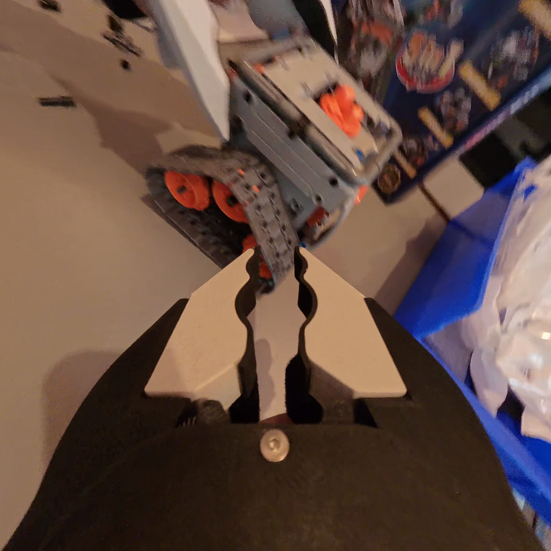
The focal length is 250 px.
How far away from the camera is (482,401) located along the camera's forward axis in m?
0.222

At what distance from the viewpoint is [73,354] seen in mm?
154

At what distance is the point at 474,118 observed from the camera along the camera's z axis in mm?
233

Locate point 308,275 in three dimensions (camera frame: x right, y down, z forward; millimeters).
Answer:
(14, 0, 107)

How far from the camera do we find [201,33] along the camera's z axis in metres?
0.117

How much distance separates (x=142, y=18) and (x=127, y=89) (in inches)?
4.61

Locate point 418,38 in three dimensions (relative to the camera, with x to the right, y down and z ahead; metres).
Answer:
(0.142, -0.234, 0.243)

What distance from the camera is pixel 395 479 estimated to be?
0.045 meters

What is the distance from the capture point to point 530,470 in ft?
0.581

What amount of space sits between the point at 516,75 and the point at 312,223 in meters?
0.222

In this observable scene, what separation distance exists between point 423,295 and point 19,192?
12.99 inches

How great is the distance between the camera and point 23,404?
13.8cm

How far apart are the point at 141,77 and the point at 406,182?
1.033 ft

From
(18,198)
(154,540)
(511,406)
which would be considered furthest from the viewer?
(511,406)

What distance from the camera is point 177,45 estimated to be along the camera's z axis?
4.70 inches

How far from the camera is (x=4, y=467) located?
0.126 m

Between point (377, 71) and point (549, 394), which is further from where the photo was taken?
point (377, 71)

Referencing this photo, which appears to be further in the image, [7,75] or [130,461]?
[7,75]

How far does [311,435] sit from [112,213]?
21.3 cm

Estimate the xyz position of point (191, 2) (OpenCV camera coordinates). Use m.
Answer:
(-0.038, -0.124, 0.112)

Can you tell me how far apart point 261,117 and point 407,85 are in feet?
0.744

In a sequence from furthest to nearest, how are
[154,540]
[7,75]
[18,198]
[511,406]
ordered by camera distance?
1. [511,406]
2. [7,75]
3. [18,198]
4. [154,540]

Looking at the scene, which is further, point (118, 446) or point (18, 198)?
point (18, 198)
